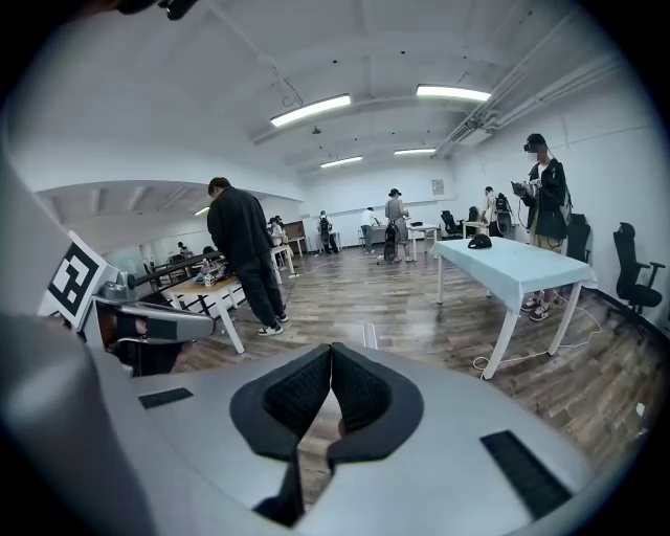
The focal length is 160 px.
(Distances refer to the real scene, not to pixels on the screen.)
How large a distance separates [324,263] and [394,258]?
6.404 ft

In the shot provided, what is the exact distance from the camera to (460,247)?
1210mm

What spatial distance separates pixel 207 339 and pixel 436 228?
4522 millimetres

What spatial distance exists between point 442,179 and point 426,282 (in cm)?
474.0

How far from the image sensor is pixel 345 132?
3452 millimetres

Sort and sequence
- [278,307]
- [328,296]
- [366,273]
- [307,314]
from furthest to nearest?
[366,273] > [328,296] > [307,314] > [278,307]

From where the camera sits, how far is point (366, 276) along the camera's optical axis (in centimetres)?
299.4

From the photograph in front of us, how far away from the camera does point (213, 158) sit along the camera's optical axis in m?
2.112

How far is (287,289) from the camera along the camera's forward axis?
2.975 m

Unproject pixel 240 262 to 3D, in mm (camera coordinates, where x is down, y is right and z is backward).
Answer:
(-29, -891, -1403)

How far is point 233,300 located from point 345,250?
421.6 cm

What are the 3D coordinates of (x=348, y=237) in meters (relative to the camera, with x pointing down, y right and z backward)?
(-1.110, 0.613, -6.153)

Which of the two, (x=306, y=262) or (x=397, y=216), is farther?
(x=306, y=262)

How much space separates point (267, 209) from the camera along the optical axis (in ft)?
21.418

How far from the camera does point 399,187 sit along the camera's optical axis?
16.840 ft

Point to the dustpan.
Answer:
(369,336)

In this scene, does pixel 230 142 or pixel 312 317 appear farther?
pixel 230 142

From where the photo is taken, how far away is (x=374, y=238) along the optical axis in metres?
5.961
